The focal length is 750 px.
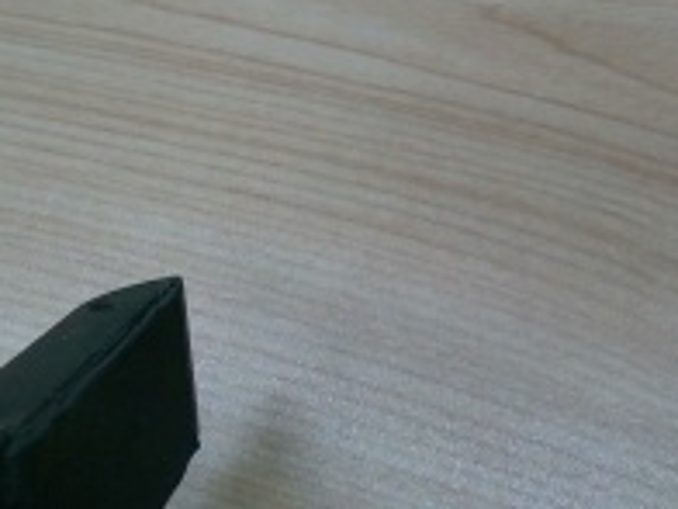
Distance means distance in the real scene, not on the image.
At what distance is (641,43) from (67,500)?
112mm

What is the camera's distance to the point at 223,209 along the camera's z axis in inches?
5.08

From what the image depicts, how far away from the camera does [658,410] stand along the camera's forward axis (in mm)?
97

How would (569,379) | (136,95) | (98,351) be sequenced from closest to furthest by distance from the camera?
(98,351)
(569,379)
(136,95)

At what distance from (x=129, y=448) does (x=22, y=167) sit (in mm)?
82

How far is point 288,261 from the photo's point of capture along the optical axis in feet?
0.399

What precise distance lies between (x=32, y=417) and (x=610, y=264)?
0.261 ft

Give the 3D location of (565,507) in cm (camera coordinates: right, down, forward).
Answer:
(3.0, 3.3, 9.5)

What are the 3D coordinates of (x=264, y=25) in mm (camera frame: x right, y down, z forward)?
(-13, -43, 146)

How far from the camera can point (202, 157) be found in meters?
0.135

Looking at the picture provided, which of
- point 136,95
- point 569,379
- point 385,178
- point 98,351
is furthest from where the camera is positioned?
point 136,95

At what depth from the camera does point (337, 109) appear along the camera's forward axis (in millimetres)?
134

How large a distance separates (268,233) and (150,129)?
0.108 feet

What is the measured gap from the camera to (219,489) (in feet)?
0.352

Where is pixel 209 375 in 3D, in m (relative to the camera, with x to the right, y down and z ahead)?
(-0.019, 0.018, 0.115)

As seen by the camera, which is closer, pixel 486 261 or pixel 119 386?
pixel 119 386

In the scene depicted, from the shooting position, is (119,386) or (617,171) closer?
(119,386)

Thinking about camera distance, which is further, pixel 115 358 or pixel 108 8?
pixel 108 8

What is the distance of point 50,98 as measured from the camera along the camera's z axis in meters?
0.149

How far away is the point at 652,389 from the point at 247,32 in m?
0.098

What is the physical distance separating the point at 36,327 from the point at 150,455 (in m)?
0.054

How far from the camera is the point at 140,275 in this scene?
0.127 m

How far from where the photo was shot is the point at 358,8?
144 mm
